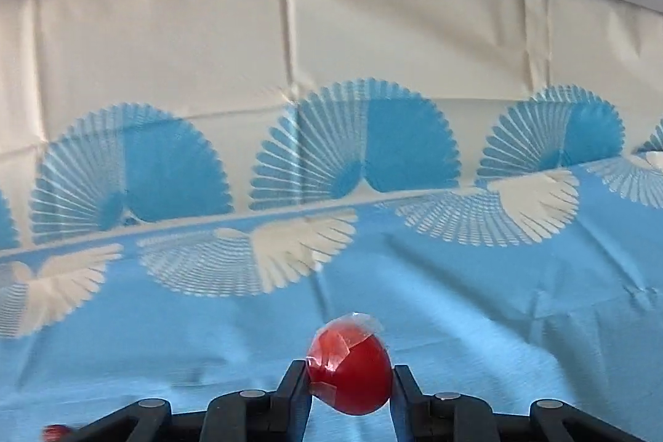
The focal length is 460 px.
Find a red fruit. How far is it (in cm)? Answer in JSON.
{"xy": [349, 369], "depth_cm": 13.1}
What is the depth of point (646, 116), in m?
0.596
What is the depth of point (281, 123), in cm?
52.1
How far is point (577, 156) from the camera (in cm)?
60.8
